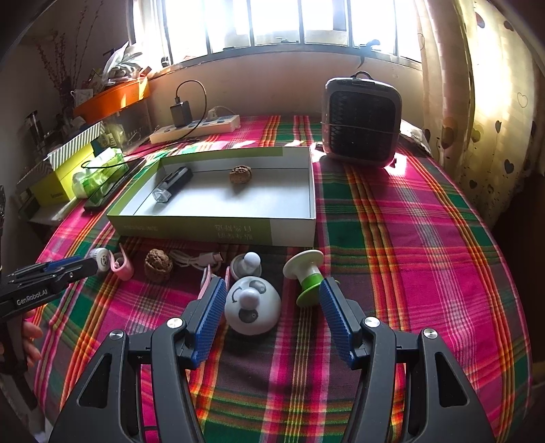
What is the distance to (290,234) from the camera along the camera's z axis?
179 mm

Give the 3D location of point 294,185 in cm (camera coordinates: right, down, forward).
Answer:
(2.9, -5.4, 26.0)

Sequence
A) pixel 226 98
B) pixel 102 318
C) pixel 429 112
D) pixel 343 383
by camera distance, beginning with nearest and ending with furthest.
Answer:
pixel 343 383 → pixel 102 318 → pixel 429 112 → pixel 226 98

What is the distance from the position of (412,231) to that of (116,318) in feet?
1.031

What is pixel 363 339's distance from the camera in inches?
2.77

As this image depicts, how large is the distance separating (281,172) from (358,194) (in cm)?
10.9

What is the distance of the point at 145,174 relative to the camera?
267 mm

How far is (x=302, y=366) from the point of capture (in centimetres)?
11.8

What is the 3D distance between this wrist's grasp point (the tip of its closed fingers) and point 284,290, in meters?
0.037

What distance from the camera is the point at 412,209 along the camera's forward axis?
0.217 metres

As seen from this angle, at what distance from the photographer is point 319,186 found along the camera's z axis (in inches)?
10.24

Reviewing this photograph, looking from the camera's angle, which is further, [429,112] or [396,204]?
[429,112]

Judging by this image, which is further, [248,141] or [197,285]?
[248,141]

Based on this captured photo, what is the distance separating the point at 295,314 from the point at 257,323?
3.2 centimetres

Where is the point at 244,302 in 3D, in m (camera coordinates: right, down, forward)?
(-0.018, 0.049, 0.133)

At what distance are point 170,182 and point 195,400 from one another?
258 mm

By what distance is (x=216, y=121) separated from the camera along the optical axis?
0.454 meters

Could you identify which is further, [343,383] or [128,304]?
[128,304]

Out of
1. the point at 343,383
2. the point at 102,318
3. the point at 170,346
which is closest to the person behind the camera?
the point at 170,346

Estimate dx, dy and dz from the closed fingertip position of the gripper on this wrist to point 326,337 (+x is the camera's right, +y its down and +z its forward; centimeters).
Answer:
(3.8, 4.1, 0.2)

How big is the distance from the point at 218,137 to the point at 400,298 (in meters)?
0.448

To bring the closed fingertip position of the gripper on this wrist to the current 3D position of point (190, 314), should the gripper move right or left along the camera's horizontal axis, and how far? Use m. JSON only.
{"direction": "left", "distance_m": 0.037}

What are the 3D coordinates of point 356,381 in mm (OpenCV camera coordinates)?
(57, 102, 104)

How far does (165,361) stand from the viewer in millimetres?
53

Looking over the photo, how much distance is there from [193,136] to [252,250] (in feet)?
1.333

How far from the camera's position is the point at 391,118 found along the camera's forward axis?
220 millimetres

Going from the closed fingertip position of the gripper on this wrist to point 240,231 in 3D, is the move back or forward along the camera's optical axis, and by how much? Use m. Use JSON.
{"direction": "forward", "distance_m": 0.054}
